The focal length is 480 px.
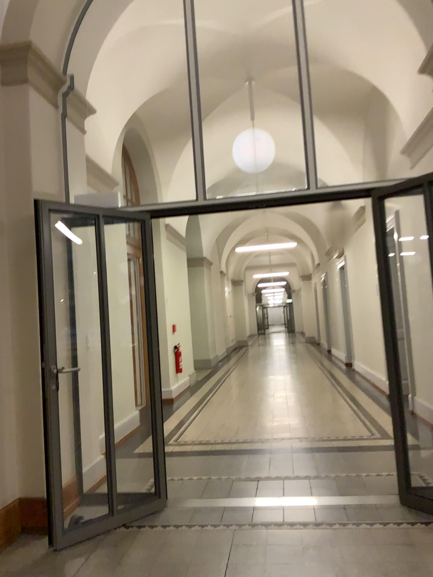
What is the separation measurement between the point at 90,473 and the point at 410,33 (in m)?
4.60

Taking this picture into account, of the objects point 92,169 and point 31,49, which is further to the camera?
point 92,169

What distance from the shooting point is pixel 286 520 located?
2982 mm

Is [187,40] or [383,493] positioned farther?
[187,40]

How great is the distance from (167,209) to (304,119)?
1213 millimetres

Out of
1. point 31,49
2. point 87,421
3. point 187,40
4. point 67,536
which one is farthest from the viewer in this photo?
point 87,421

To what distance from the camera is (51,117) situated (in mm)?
3633

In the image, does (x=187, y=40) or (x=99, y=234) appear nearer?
(x=99, y=234)

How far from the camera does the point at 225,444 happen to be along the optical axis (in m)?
4.73

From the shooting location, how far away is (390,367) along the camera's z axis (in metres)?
3.28

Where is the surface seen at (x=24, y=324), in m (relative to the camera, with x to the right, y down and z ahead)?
(-1.30, 0.29, 3.25)

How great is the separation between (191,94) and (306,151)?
0.98m

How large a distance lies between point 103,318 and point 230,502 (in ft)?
5.52

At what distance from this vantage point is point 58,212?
10.2 ft

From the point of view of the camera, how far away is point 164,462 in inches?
170

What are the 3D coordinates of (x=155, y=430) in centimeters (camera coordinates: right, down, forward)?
(-41, 102, 329)

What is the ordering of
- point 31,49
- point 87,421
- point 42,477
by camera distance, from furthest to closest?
point 87,421 > point 31,49 > point 42,477

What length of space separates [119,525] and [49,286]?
1.57m

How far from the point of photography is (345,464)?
13.0ft

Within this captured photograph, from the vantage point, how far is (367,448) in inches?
171

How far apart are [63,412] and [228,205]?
6.19ft

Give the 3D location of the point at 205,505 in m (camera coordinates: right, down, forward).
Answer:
(-0.07, 1.54, 3.32)

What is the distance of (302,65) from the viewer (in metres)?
3.56
